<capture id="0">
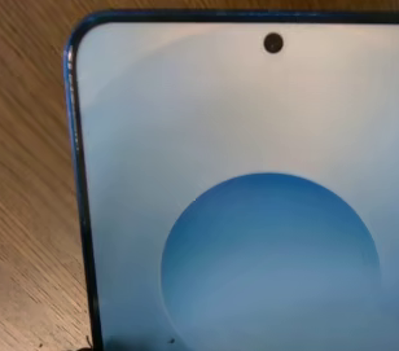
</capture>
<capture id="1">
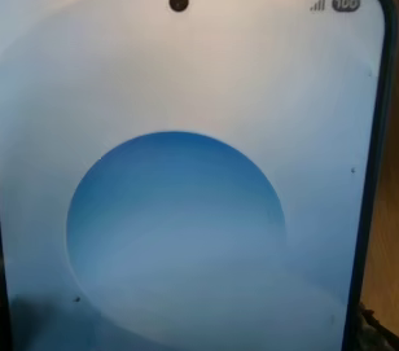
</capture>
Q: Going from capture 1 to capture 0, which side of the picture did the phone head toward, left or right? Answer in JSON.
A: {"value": "right"}
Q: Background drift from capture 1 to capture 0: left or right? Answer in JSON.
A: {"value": "right"}
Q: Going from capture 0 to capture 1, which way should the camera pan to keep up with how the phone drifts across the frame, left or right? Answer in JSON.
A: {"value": "left"}
